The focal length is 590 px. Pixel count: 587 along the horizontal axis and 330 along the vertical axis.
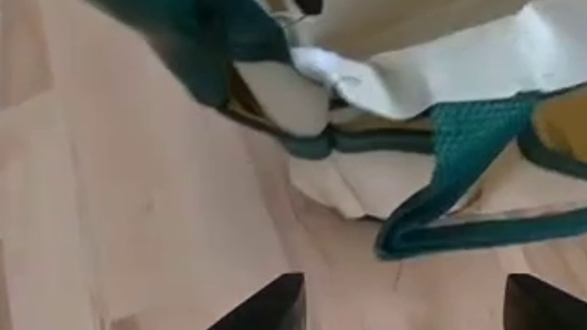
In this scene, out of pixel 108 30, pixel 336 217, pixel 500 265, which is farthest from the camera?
pixel 108 30

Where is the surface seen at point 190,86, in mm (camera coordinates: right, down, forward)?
(-26, -20, 156)

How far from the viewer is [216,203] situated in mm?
275

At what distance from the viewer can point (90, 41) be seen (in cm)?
32.7

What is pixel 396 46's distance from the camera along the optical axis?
272 mm

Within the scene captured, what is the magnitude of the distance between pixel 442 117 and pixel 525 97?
0.065ft

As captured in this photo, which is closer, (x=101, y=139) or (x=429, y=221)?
(x=429, y=221)

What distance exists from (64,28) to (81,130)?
6.5cm

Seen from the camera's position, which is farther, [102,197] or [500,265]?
[102,197]

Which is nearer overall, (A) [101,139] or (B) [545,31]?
(B) [545,31]

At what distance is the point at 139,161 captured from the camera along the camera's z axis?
0.293m

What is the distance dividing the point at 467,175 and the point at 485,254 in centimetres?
12.6

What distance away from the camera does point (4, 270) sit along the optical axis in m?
0.288

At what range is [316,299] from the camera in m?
0.248

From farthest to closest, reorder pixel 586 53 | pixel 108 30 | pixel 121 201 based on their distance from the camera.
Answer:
pixel 108 30, pixel 121 201, pixel 586 53

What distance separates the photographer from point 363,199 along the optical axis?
7.51 inches

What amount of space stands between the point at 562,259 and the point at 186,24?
0.584 ft

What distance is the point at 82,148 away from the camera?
0.995 feet

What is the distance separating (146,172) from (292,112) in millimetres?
161

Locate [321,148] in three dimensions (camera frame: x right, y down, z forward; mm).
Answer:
(8, -4, 157)

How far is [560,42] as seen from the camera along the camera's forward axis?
0.128m

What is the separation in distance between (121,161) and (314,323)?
12.5 centimetres

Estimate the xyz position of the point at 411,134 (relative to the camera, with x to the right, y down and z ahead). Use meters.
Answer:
(0.030, -0.008, 0.145)
